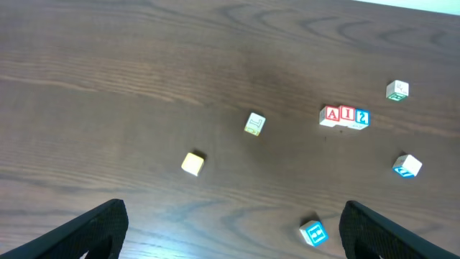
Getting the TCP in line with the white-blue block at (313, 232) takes 139 mm right and 257 mm down.
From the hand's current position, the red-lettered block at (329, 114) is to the right.
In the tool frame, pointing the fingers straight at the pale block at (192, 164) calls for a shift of 70 mm left and 165 mm down.
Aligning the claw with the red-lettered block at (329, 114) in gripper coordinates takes 193 mm right and 103 mm down.
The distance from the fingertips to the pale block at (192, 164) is 327 mm.
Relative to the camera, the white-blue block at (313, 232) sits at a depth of 392 mm.
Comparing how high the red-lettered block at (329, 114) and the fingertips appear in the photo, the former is higher.
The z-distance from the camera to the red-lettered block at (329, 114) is 461 mm.
